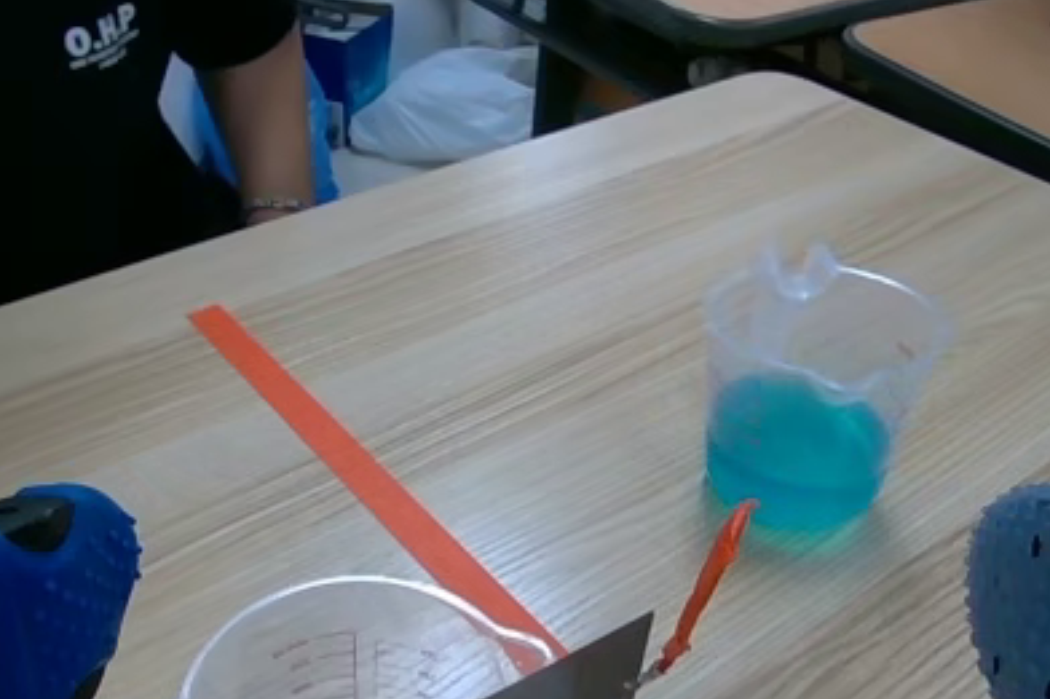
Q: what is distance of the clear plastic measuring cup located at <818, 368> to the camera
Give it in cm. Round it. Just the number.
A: 47
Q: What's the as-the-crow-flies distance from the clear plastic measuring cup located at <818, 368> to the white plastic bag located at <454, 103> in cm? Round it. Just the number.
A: 200
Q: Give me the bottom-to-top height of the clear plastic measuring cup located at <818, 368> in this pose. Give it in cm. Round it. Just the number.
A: 9
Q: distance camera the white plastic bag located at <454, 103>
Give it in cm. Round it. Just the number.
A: 230
